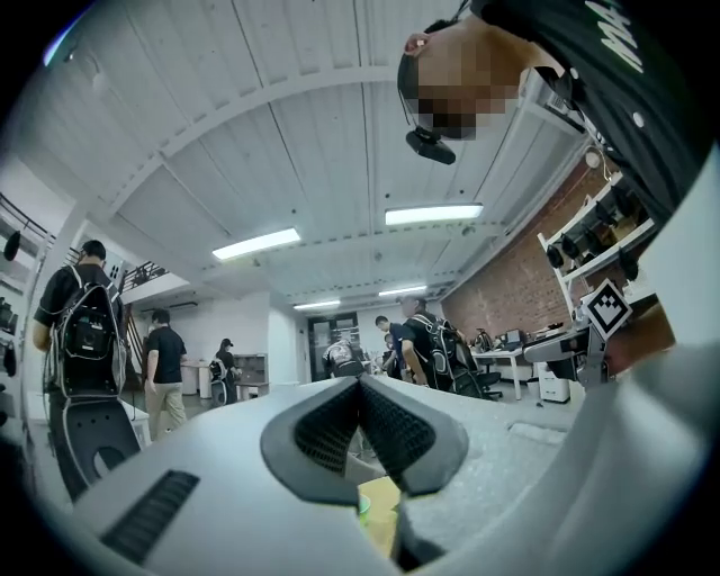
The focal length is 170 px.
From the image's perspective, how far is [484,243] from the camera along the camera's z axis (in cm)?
306.0

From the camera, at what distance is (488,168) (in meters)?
1.504

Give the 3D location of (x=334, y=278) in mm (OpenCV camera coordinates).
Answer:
(-560, -271, 3959)

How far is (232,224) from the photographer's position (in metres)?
1.942

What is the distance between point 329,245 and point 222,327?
136.43 inches

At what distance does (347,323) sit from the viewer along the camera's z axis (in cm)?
533.7

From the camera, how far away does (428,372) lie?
3.914 feet

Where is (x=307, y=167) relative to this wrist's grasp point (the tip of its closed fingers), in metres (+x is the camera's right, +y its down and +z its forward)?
(-0.521, -1.297, 1.353)

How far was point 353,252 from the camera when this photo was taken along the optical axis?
10.039 ft

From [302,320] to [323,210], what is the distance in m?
4.283

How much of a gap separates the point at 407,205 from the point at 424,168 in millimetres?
565

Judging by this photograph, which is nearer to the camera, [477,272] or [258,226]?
[258,226]

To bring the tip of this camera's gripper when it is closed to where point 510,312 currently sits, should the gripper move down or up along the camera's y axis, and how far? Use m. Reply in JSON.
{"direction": "down", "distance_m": 0.385}

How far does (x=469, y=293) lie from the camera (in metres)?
3.996

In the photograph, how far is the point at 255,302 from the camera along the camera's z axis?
12.388ft

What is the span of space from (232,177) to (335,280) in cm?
302.7

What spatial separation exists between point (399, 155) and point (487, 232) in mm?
2200

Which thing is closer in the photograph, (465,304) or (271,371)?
(271,371)

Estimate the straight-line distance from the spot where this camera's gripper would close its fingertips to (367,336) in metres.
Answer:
5.290

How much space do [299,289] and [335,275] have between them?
120.0cm

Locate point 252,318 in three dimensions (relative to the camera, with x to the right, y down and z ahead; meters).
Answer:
(-2.502, 0.686, 3.619)

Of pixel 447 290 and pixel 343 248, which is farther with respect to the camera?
pixel 447 290

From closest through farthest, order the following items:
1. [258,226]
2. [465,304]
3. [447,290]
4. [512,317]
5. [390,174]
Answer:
[390,174]
[258,226]
[512,317]
[465,304]
[447,290]

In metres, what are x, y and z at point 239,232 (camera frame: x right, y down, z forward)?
(-1.734, -0.840, 2.108)

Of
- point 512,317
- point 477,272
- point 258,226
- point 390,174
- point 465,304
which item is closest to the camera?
point 390,174

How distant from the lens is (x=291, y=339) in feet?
15.075

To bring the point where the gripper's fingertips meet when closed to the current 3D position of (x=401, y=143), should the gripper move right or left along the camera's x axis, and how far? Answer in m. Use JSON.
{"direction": "right", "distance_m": 0.402}
